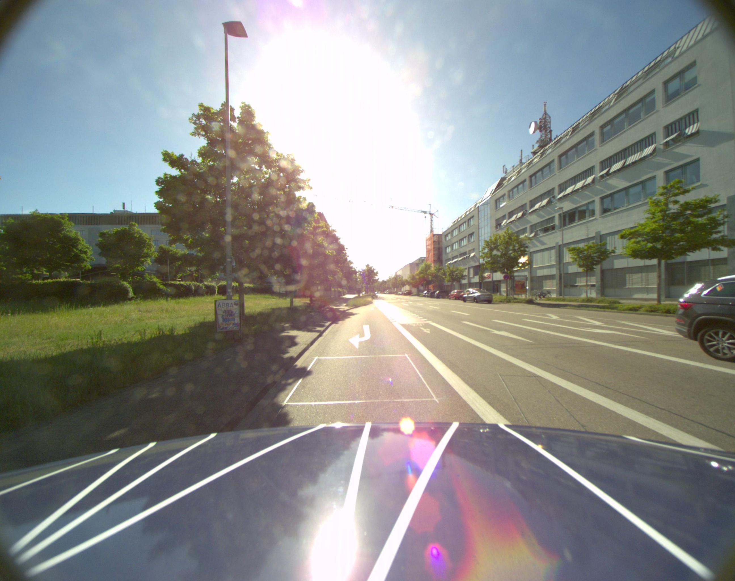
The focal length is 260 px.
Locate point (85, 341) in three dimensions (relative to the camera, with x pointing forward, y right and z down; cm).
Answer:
(850, -932, 160)

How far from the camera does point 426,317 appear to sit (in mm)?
15455

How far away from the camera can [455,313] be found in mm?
17404

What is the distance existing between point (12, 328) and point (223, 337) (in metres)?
9.43

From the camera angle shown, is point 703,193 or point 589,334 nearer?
point 589,334

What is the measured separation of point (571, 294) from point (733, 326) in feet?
100

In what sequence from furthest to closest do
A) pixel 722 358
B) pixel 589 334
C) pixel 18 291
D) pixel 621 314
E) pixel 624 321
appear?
pixel 18 291, pixel 621 314, pixel 624 321, pixel 589 334, pixel 722 358

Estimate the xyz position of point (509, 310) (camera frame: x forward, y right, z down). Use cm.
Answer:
(1835, 1003, 122)

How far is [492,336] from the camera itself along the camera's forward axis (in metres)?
8.87

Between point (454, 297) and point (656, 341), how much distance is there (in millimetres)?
33010

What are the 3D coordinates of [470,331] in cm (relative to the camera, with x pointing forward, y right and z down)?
(1006, 394, 148)

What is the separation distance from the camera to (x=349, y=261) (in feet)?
151

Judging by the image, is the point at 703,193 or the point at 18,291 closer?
the point at 703,193

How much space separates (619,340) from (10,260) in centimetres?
4343

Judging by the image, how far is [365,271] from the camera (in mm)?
60341

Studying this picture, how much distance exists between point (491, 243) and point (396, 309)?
1494 cm

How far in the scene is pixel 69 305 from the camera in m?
20.8

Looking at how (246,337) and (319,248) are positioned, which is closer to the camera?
(246,337)

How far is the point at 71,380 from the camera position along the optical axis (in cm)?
382

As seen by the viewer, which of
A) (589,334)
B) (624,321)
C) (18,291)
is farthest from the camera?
(18,291)

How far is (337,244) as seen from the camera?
2729cm

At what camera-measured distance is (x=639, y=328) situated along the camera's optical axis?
9669mm

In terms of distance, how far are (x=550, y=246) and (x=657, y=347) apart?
1235 inches
